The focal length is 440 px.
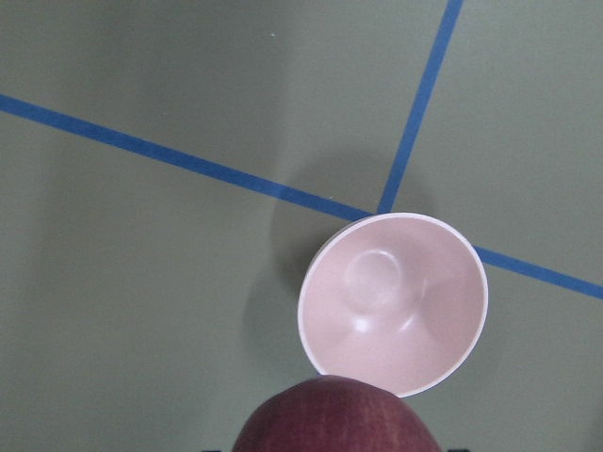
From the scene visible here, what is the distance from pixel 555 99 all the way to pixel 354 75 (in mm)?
148

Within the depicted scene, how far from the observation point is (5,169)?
0.28 metres

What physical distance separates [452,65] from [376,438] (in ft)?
0.84

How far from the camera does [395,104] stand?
11.95 inches

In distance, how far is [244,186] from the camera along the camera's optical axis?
0.30 meters

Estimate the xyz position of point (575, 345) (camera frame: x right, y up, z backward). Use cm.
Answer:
(22.4, -9.6, -35.7)

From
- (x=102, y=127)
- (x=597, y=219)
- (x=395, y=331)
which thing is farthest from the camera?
(x=597, y=219)

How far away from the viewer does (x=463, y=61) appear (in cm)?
30.2

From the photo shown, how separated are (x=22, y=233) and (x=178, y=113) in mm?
133

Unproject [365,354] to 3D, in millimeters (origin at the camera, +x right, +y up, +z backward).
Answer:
(44, -87, -300)

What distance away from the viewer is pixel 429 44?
29.8 cm

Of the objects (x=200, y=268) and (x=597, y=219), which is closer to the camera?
(x=200, y=268)

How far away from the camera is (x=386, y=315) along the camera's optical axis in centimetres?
31.3

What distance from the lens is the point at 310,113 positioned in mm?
299

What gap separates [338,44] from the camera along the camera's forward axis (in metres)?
0.29

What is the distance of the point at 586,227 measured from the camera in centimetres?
33.7

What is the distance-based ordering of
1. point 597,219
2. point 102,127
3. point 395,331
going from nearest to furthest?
point 102,127
point 395,331
point 597,219

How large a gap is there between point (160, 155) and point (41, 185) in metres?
0.08

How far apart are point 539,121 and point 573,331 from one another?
0.567ft

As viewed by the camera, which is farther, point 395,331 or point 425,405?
point 425,405

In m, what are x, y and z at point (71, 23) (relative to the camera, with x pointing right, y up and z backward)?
(-0.144, 0.128, -0.273)

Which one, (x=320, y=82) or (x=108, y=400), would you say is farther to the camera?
(x=108, y=400)

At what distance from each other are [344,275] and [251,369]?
0.10m
